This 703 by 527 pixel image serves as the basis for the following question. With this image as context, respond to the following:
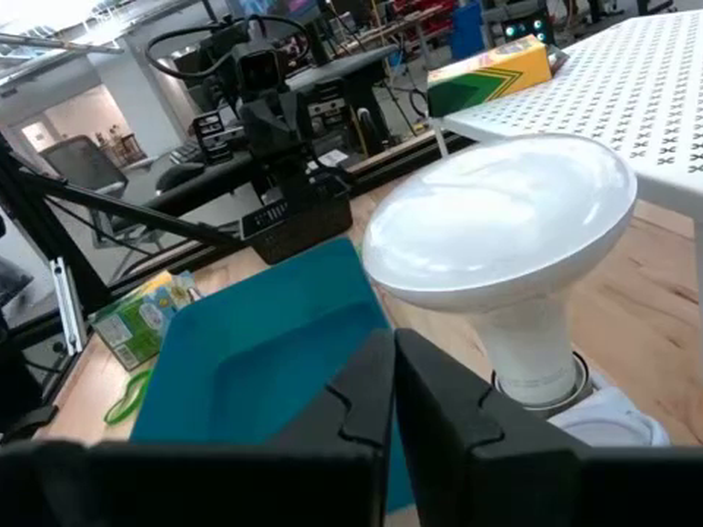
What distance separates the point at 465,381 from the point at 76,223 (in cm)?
82.0

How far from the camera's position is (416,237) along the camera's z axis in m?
0.156

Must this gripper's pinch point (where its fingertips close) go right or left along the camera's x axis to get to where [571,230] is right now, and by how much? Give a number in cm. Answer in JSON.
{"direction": "right", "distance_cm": 5.2}

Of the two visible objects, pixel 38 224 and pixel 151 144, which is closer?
pixel 38 224

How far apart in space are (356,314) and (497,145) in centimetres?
28.0

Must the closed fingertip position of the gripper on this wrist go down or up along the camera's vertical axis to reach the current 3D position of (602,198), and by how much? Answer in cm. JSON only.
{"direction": "up", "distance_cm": 3.8}

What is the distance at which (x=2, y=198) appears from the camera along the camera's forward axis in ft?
2.162

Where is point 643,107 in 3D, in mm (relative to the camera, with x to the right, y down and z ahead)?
(160, -86, 262)

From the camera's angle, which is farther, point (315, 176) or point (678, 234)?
point (315, 176)

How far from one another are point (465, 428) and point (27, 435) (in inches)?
23.27

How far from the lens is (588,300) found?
0.357 meters

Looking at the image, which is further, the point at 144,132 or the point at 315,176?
the point at 144,132

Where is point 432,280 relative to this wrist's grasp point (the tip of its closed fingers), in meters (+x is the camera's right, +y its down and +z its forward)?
(0.015, -0.014, 0.036)

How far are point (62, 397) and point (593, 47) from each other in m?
0.660

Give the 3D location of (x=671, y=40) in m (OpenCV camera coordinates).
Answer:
(0.232, -0.162, 0.347)

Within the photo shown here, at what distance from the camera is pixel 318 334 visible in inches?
17.88

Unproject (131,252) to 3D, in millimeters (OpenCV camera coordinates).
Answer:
(-398, -20, 857)

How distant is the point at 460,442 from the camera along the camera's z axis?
6.2cm

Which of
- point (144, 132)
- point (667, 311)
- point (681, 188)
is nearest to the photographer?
point (681, 188)

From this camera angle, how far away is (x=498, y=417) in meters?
0.065

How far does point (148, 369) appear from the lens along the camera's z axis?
52.5 centimetres

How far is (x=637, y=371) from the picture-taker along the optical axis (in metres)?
0.288

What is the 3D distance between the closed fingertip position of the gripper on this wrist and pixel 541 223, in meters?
0.062

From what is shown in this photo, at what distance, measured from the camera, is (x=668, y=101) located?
0.257 metres

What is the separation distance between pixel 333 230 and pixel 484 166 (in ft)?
1.528

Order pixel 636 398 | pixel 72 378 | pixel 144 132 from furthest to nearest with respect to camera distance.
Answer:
pixel 144 132
pixel 72 378
pixel 636 398

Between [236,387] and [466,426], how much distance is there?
0.398 metres
